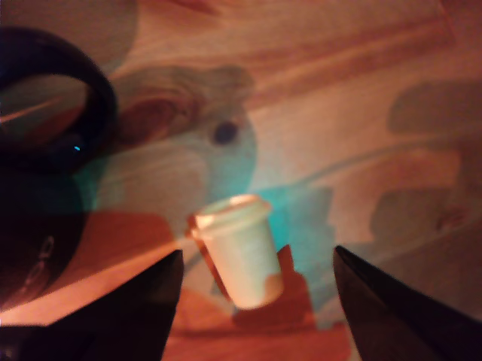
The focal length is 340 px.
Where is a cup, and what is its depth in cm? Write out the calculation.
Pixel: (231, 225)
Edges: (228, 199), (245, 308)
Size in the image = √((245 − 228)² + (308 − 199)²) = 110 px
Real size ≈ 5.2 cm
Depth = focal length × real size / size in the image = 340 × 5.2 / 110 = 16.1 cm
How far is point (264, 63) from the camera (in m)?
0.18
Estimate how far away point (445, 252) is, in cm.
18.1
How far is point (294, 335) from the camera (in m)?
0.17
